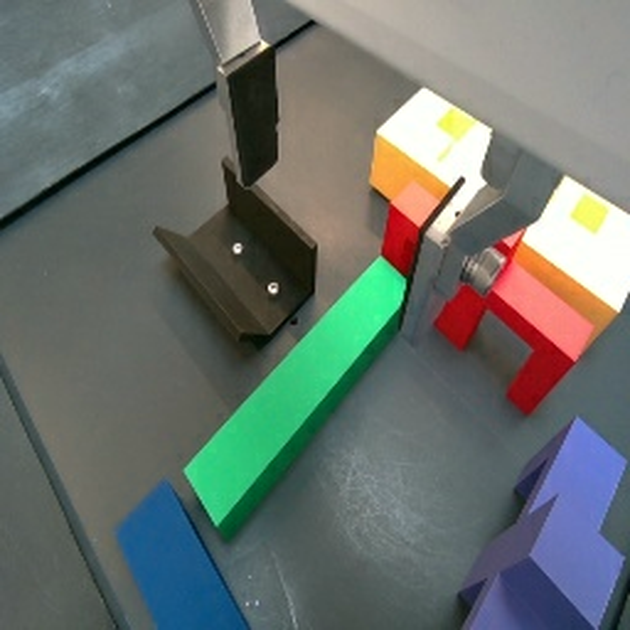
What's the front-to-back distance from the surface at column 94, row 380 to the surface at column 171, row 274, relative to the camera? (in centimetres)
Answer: Just about 4.8 centimeters.
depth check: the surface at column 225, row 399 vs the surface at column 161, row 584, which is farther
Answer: The surface at column 225, row 399, it's more distant.
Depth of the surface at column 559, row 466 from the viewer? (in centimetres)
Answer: 21.8 centimeters or so.
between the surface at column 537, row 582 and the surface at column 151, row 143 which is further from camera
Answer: I think the surface at column 151, row 143.
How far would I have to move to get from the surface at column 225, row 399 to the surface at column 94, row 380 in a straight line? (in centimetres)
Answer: They're about 11.0 centimeters apart.
